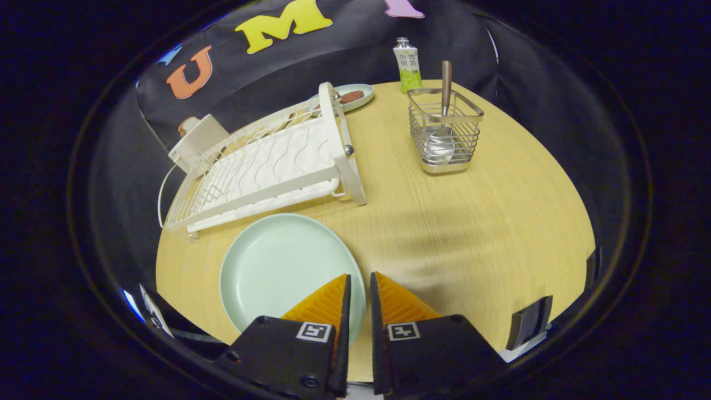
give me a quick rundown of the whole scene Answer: A two-jaw gripper with orange fingertips is over a pale green plate at the near side of a light wood table. A white dish rack is on the left, with another plate holding something brown behind it, and a wire basket with a wooden-handled utensil and a green and white bottle are towards the back right. Behind the table is a dark backdrop with colourful letters on it.
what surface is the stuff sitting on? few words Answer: A light wood-look tabletop
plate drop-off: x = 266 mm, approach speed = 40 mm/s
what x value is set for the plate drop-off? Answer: The plate drop-off x is 266 mm.
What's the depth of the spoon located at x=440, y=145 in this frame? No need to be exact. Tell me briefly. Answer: Its depth is about 20 cm.
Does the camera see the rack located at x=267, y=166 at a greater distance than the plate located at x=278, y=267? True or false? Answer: true
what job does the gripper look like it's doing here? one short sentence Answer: It looks like it's about to pick up a plate, probably to put it in the dish rack.
